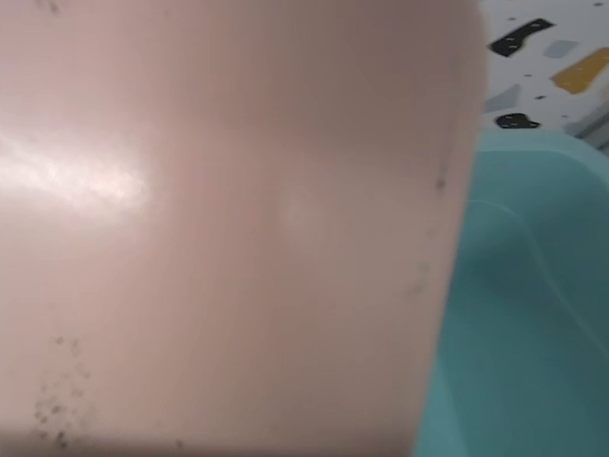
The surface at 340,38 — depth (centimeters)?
About 4.9 centimeters.

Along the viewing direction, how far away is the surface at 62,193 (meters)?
0.044 meters.

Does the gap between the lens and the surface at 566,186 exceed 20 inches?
No.

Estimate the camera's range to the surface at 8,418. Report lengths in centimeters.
4.8 centimeters.

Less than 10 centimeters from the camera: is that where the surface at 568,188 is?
No.

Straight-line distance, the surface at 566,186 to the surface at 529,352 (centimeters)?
That's roughly 9.9 centimeters.

